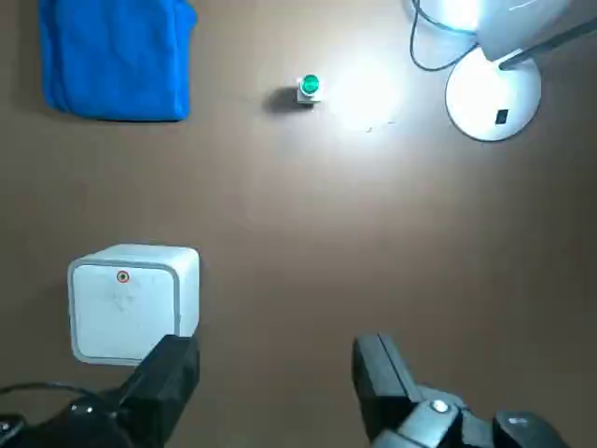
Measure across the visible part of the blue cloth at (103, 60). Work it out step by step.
True size ≈ 21.1 cm
Edge pixels: (42, 60), (187, 60)
Size in the image = 187 − 42 = 145 px
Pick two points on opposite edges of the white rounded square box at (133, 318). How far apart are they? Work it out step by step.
True size ≈ 17.2 cm
Edge pixels: (133, 245), (133, 364)
Size in the image = 364 − 245 = 119 px
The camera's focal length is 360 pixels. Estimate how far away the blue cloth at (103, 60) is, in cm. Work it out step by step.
Depth = focal length × true size / size in the image = 360 × 21.1 / 145 = 52.4 cm
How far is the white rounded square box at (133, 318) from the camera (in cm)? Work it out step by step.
Depth = focal length × true size / size in the image = 360 × 17.2 / 119 = 52.0 cm
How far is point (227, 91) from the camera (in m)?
0.541
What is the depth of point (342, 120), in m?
0.549
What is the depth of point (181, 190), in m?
0.567
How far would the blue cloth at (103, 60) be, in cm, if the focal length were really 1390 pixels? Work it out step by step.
Depth = focal length × true size / size in the image = 1390 × 21.1 / 145 = 202.3 cm
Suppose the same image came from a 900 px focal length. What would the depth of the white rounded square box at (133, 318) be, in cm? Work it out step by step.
Depth = focal length × true size / size in the image = 900 × 17.2 / 119 = 130.1 cm
